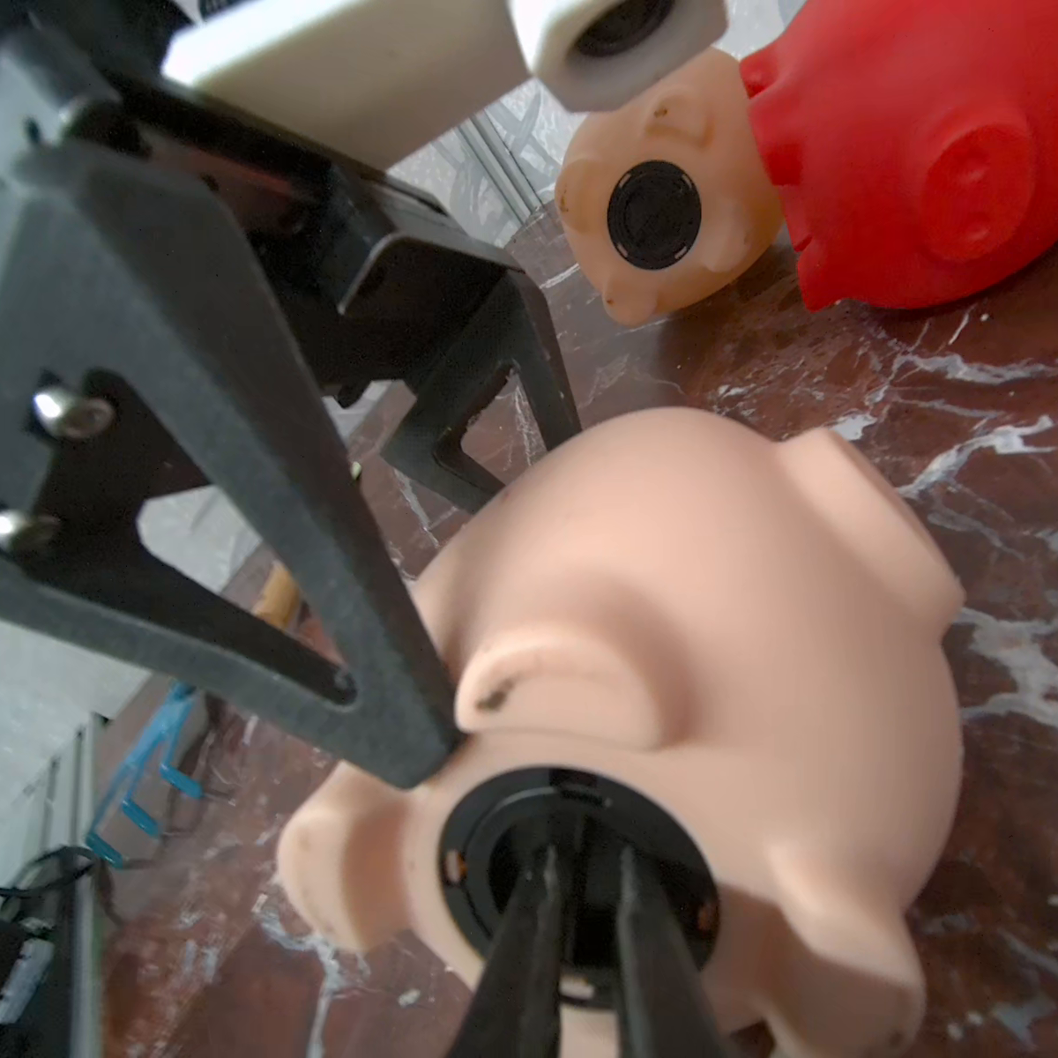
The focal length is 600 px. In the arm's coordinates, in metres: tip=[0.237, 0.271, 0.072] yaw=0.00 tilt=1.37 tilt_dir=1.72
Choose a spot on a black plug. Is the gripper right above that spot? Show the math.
Black plug: at (472, 853)
Spot straight below the gripper: (586, 872)
Offset right in the picture ≈ -0.012 m
Offset up in the picture ≈ 0.002 m
Picture right, in the arm's axes = (cos(yaw), sin(yaw)) = (cos(0.00), sin(0.00)) = (1.000, 0.000)
Picture up, in the arm's axes = (-sin(yaw), cos(yaw)) = (0.000, 1.000)
Move = offset right × picture right + offset up × picture up = -0.012 × (1.000, 0.000) + 0.002 × (0.000, 1.000) = (-0.012, 0.002) m
New position = tip + move = (0.237, 0.271) + (-0.012, 0.002) = (0.225, 0.273) m
Distance to move = √((-0.012)² + 0.002²) = 0.012 m
Lined up (within 0.02 m)? 0.012 < 0.02, so yes
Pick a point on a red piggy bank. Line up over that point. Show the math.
Red piggy bank: at (948, 156)
Spot straight below the gripper: (586, 872)
Offset right in the picture ≈ 0.118 m
Offset up in the picture ≈ 0.145 m
Picture right, in the arm's axes = (cos(yaw), sin(yaw)) = (cos(0.00), sin(0.00)) = (1.000, 0.000)
Picture up, in the arm's axes = (-sin(yaw), cos(yaw)) = (0.000, 1.000)
Move = offset right × picture right + offset up × picture up = 0.118 × (1.000, 0.000) + 0.145 × (0.000, 1.000) = (0.118, 0.145) m
New position = tip + move = (0.237, 0.271) + (0.118, 0.145) = (0.355, 0.416) m
Distance to move = √(0.118² + 0.145²) = 0.187 m
Lined up before moving (within 0.02 m)? 0.187 ≥ 0.02, so no
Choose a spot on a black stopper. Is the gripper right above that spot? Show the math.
Black stopper: at (652, 213)
Spot straight below the gripper: (586, 872)
Offset right in the picture ≈ 0.038 m
Offset up in the picture ≈ 0.267 m
Picture right, in the arm's axes = (cos(yaw), sin(yaw)) = (cos(0.00), sin(0.00)) = (1.000, 0.000)
Picture up, in the arm's axes = (-sin(yaw), cos(yaw)) = (0.000, 1.000)
Move = offset right × picture right + offset up × picture up = 0.038 × (1.000, 0.000) + 0.267 × (0.000, 1.000) = (0.038, 0.267) m
New position = tip + move = (0.237, 0.271) + (0.038, 0.267) = (0.275, 0.538) m
Distance to move = √(0.038² + 0.267²) = 0.270 m
Lined up (within 0.02 m)? 0.270 ≥ 0.02, so no
